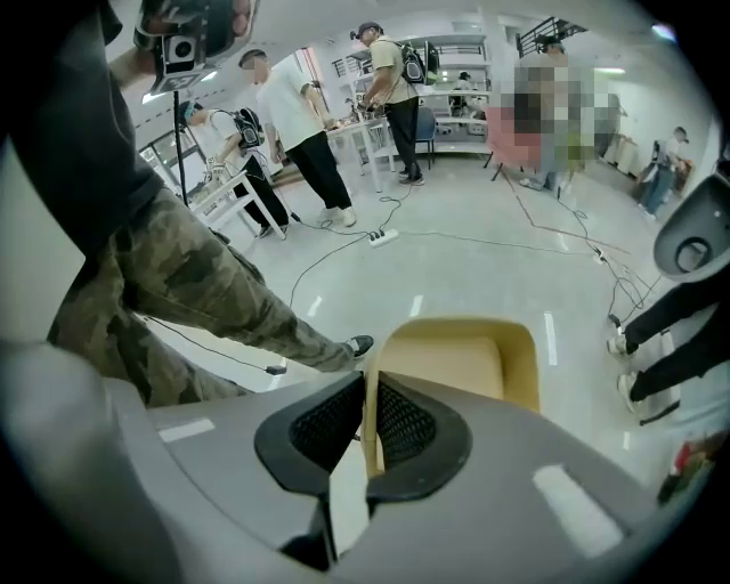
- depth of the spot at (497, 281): 0.86 meters
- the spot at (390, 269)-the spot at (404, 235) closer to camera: the spot at (390, 269)
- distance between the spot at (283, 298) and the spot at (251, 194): 1.05 meters
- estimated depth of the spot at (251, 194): 1.31 meters
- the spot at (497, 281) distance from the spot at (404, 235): 0.73 meters
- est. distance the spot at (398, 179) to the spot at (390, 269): 1.50 meters
